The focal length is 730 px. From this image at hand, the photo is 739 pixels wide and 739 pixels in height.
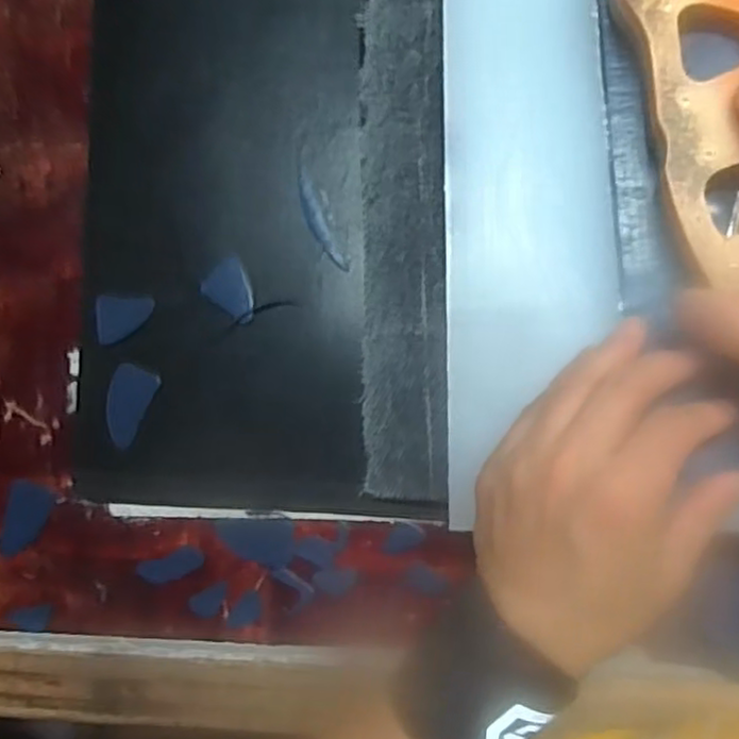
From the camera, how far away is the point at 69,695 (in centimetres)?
35.4

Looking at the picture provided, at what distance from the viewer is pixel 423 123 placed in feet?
1.144

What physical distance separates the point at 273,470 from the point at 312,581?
2.27 inches

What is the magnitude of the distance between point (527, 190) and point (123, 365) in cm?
21.0

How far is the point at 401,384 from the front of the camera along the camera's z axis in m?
0.339

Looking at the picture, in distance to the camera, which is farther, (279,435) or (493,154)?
(279,435)

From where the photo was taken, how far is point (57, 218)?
40.1 centimetres

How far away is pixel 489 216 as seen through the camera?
0.994 ft

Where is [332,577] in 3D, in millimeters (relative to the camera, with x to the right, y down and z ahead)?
(-17, 104, 356)

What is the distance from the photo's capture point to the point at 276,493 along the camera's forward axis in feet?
1.187

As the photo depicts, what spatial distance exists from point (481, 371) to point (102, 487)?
209mm

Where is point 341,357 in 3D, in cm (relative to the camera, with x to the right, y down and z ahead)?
(-1.1, -0.4, 35.3)

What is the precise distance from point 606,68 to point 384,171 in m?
0.108

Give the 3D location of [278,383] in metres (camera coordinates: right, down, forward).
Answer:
(-0.042, 0.009, 0.362)

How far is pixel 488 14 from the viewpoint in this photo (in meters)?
0.313

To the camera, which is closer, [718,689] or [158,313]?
[718,689]

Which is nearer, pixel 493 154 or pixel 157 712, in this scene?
pixel 493 154

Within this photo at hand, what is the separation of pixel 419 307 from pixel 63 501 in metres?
0.207

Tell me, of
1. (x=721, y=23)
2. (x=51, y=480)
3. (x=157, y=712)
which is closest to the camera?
(x=721, y=23)

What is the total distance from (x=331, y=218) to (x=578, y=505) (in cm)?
19.4

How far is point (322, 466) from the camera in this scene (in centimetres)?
35.5

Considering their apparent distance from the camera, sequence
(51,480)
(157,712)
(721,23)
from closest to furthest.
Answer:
(721,23) < (157,712) < (51,480)

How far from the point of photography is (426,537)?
0.343 meters
